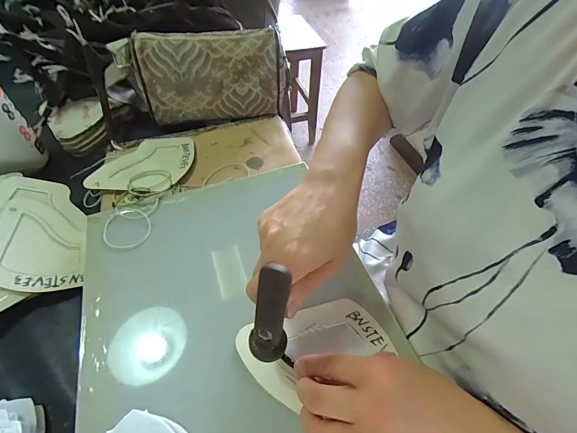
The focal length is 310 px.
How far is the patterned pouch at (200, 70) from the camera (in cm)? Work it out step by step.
Edge pixels: (134, 78), (287, 66)
True size ≈ 25.2 cm
Size in the image = √((287 - 134)² + (78 - 66)²) = 153 px
Distance from the camera = focal length × true size / size in the image = 310 × 25.2 / 153 = 51.1 cm
